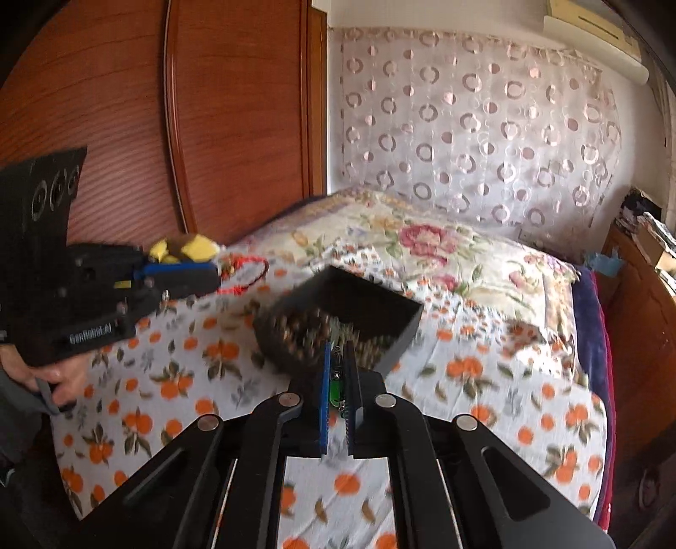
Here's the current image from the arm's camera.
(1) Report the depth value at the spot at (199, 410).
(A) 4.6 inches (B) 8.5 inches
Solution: B
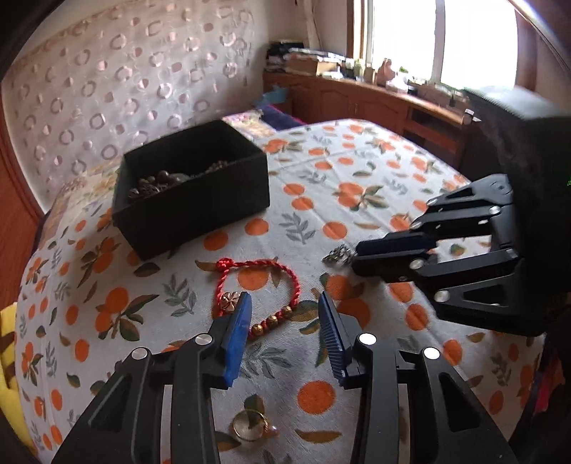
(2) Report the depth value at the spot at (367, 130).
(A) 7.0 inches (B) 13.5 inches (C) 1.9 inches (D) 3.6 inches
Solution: B
